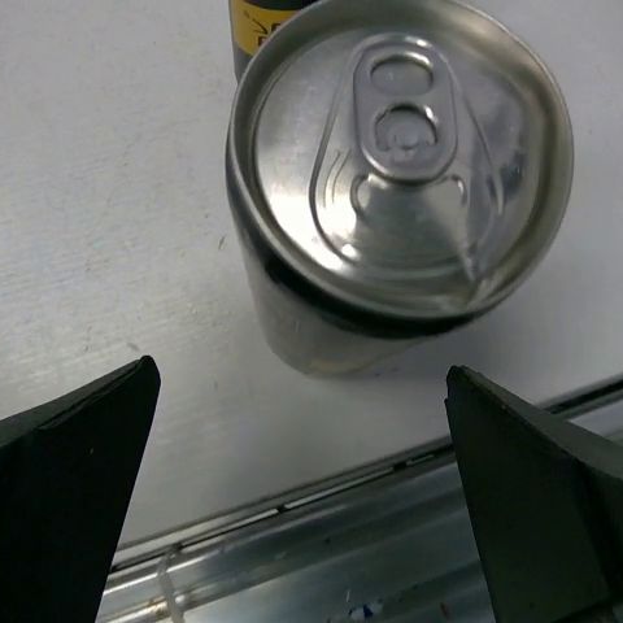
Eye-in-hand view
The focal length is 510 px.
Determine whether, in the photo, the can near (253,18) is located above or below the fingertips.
In the photo, the can near (253,18) is above the fingertips.
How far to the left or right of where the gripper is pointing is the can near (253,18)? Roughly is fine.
It comes to 2 centimetres left.
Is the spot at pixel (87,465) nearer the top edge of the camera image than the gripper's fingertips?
No.
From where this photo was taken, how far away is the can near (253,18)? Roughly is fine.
About 17 centimetres from the camera.
